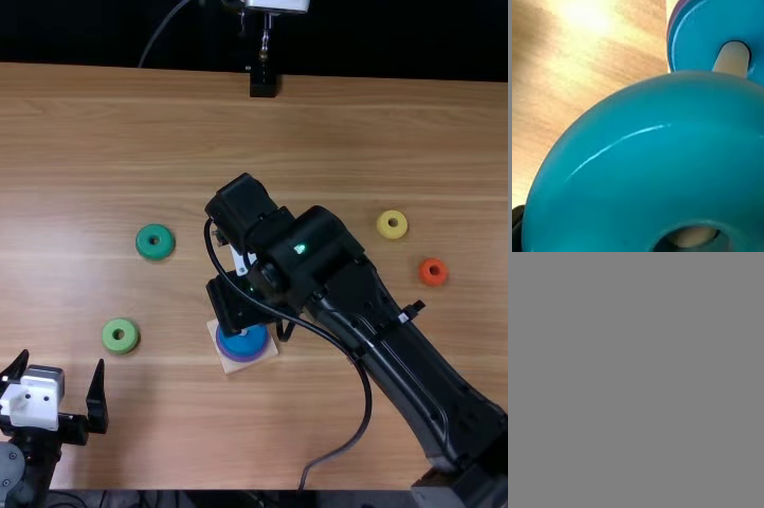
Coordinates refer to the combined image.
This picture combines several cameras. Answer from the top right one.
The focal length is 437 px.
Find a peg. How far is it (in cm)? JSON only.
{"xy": [729, 60], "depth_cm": 18.0}
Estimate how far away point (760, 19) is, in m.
0.200
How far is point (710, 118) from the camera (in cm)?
7.4
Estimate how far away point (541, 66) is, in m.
0.291
